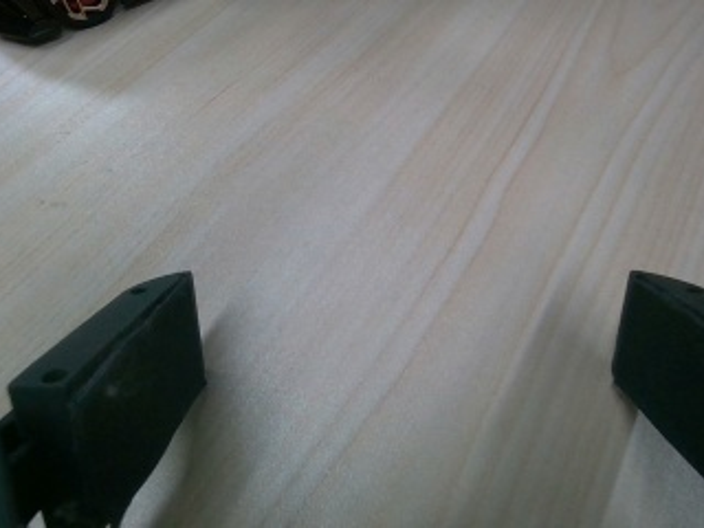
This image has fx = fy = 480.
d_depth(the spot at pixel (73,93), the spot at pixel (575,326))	33 millimetres
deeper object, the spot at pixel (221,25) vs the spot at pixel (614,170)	The spot at pixel (221,25)
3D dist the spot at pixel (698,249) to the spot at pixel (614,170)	29 millimetres
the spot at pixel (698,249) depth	116 millimetres
